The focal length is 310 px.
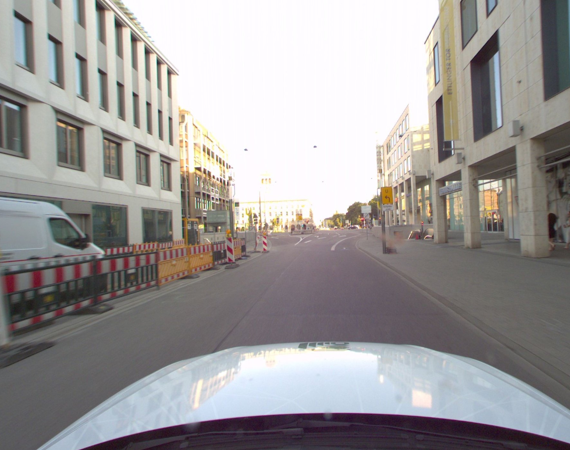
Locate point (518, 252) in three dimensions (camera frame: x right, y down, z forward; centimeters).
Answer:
(959, 114, 1176)

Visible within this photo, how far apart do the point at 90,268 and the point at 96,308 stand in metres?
0.78

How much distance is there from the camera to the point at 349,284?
7.91 m

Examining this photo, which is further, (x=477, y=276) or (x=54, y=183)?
(x=54, y=183)

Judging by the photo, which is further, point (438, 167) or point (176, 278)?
point (438, 167)

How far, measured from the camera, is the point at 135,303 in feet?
24.1

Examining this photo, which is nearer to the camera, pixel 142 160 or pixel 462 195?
pixel 462 195

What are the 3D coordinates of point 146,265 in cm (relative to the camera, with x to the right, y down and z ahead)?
(-343, 100, 832)

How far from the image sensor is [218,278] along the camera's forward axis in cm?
1030

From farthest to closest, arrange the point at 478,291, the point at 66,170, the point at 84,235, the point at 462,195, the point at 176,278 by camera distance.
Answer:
the point at 462,195
the point at 66,170
the point at 176,278
the point at 84,235
the point at 478,291

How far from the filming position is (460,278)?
761 centimetres

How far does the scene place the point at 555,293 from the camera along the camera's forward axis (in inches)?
216

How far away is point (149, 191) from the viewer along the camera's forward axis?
1957cm

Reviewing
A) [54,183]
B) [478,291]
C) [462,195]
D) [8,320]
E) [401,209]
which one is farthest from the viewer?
[401,209]

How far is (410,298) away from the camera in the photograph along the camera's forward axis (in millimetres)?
6064

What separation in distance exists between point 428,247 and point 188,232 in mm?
19596

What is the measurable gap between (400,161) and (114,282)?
57.8 meters

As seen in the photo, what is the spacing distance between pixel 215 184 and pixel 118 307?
5466cm

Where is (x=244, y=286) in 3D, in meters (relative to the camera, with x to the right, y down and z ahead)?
(-1.01, 1.58, 8.26)

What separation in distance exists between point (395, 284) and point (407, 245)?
1372cm

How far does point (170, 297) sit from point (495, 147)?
44.6 ft

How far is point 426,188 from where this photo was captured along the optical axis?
169 feet

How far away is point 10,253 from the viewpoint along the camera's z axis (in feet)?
22.3
